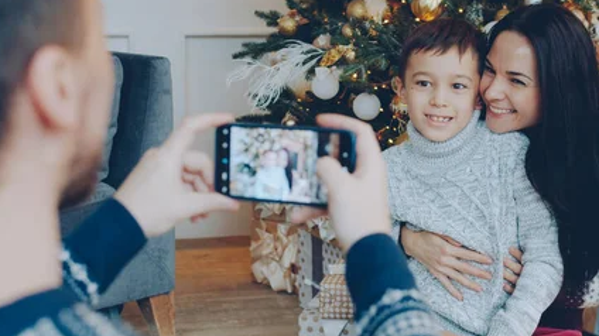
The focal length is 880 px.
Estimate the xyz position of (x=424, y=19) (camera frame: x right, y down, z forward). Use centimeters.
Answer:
(33, -39, 228)

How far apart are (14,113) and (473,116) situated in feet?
4.13

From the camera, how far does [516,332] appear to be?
59.3 inches

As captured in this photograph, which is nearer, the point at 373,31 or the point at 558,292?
the point at 558,292

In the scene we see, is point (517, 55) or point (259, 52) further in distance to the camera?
point (259, 52)

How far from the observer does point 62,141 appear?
0.59 m

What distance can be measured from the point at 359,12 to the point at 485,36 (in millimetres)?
656

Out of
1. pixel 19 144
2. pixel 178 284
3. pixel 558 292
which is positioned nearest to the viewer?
pixel 19 144

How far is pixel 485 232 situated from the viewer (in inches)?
63.8

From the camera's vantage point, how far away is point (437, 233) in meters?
1.66

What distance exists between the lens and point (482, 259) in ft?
5.25

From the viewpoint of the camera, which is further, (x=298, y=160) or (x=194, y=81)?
(x=194, y=81)

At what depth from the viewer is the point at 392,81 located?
2.34 m

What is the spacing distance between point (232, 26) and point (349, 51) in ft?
4.25

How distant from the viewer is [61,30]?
0.56 m

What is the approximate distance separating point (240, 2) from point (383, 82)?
4.12ft

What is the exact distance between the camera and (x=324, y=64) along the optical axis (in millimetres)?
2402

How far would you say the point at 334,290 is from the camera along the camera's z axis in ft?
6.40

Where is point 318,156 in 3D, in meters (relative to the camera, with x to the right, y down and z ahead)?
(0.02, -0.01, 0.92)

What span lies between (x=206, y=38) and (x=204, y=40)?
13 mm

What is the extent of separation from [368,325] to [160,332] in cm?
189

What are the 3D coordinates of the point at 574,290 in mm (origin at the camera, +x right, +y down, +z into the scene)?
(529, 235, 1671)

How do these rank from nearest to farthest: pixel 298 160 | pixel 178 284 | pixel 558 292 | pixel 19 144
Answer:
1. pixel 19 144
2. pixel 298 160
3. pixel 558 292
4. pixel 178 284
